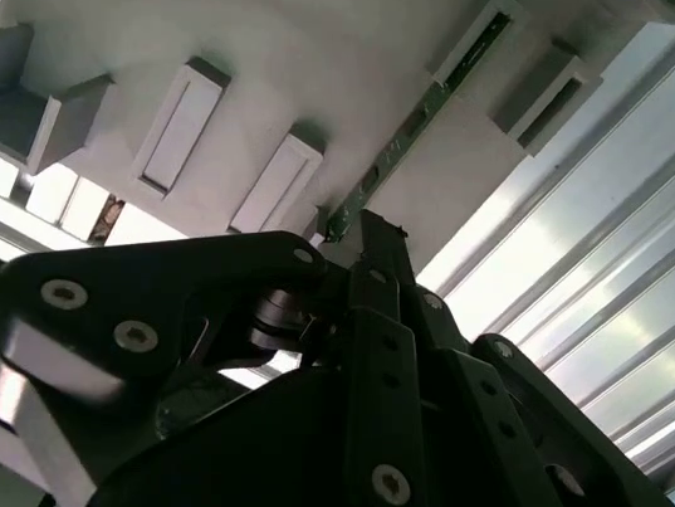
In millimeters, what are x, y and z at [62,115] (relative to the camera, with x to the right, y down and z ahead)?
(-98, -49, 178)

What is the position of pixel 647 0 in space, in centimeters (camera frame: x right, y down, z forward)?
(9.4, -7.7, 15.1)

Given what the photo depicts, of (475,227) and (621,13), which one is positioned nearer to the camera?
(621,13)

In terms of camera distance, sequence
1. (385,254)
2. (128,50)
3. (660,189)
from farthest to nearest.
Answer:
(660,189) > (128,50) > (385,254)

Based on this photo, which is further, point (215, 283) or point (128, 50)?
point (128, 50)

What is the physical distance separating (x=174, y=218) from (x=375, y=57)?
116mm

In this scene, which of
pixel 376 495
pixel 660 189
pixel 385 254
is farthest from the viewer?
pixel 660 189

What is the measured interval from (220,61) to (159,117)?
3.3cm

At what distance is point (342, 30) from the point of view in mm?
193

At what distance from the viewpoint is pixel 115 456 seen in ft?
0.219

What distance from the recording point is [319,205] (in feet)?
0.750

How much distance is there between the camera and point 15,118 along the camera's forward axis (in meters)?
0.195

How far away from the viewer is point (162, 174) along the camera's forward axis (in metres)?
0.215

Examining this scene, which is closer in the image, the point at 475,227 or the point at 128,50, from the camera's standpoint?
the point at 128,50

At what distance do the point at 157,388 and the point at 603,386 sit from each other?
288 mm

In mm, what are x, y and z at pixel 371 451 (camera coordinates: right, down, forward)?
(5, 27, 68)

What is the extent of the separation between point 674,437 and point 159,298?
1.132 ft

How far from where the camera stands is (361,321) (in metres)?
0.099

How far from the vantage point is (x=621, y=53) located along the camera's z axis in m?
0.201

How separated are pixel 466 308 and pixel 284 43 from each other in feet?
0.519

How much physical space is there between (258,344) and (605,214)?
0.195 m

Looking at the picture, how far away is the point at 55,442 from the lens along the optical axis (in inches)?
2.66

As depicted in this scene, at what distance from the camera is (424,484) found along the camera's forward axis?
0.220ft
